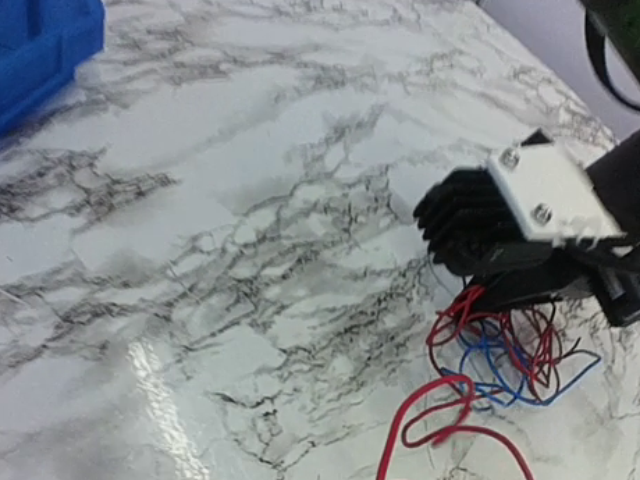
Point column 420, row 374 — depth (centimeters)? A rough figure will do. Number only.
24

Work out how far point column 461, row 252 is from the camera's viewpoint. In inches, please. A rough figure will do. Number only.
6

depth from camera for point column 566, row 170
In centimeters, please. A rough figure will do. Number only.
18

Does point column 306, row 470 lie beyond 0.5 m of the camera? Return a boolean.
False

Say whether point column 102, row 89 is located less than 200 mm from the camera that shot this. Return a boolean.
False

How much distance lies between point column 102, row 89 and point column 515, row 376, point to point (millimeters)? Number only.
340

